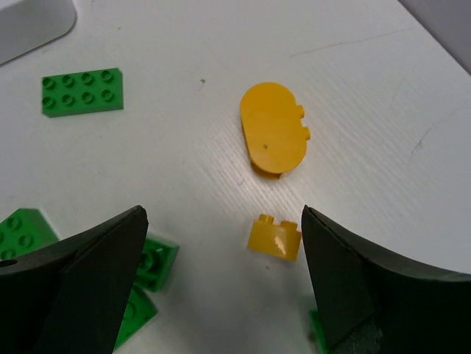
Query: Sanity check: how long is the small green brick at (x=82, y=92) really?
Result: Around 0.063 metres.
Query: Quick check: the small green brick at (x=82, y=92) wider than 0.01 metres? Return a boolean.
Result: True
